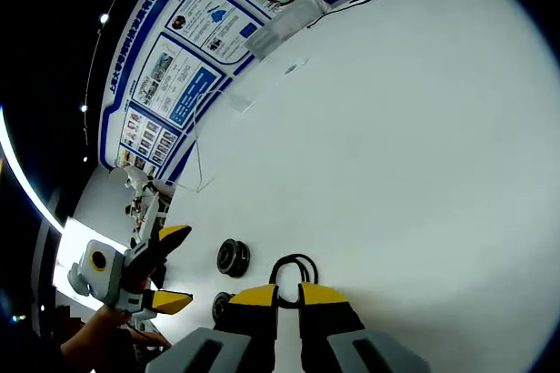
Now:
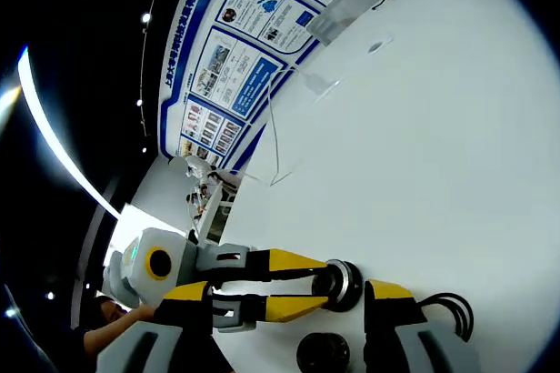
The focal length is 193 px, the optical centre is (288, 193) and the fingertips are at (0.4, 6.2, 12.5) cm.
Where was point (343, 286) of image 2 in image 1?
[233, 257]
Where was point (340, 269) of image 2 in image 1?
[232, 245]
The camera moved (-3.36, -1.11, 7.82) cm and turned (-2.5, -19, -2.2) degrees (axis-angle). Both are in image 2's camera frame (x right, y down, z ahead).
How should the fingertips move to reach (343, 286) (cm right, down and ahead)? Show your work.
Match in image 1: (233, 257)
Lens distortion: too large to triangulate
Depth by eye ~ 12.2 cm
Right of the camera ~ 3.9 cm
Down from the camera ~ 6.6 cm
From the fingertips = (right, down, depth) - fingertips = (3.9, 6.6, 12.2) - (0.4, 6.2, 12.5) = (3.5, 0.4, -0.3) cm
Between the fingers? maybe
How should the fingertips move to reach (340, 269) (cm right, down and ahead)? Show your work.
Match in image 1: (232, 245)
Lens distortion: too large to triangulate
Depth by eye ~ 13.2 cm
Right of the camera ~ 3.9 cm
Down from the camera ~ 5.7 cm
From the fingertips = (right, down, depth) - fingertips = (3.9, 5.7, 13.2) - (0.4, 6.2, 12.5) = (3.5, -0.5, 0.7) cm
Between the fingers? maybe
